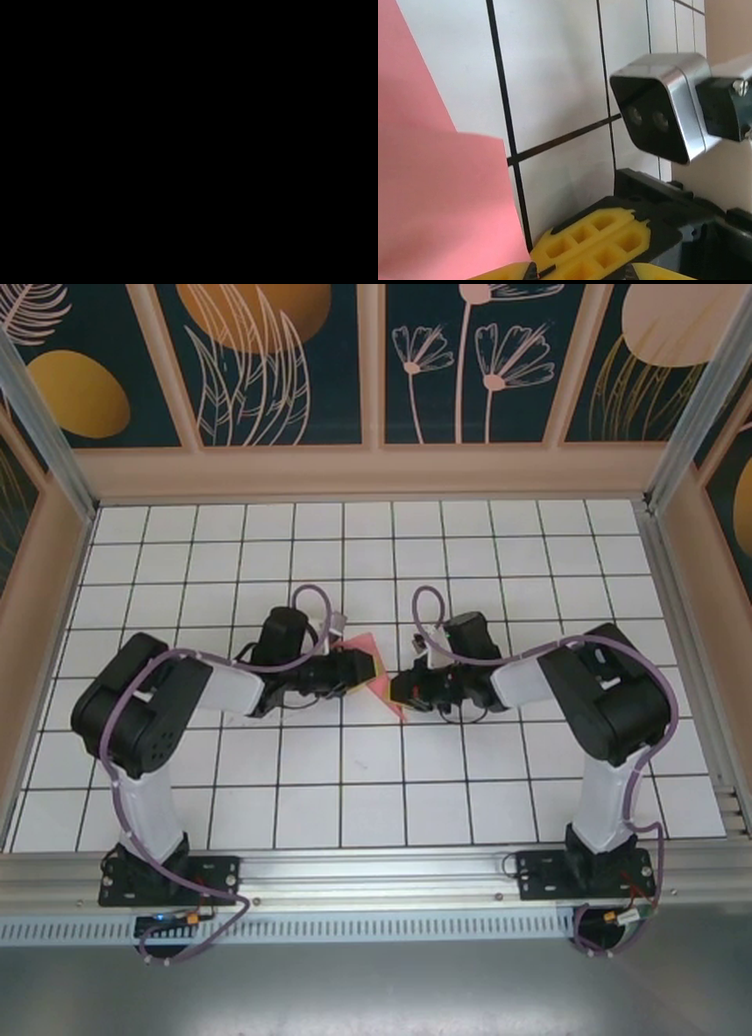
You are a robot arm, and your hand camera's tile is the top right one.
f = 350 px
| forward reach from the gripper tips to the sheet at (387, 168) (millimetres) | 18 |
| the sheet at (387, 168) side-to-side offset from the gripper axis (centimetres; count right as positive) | -6 |
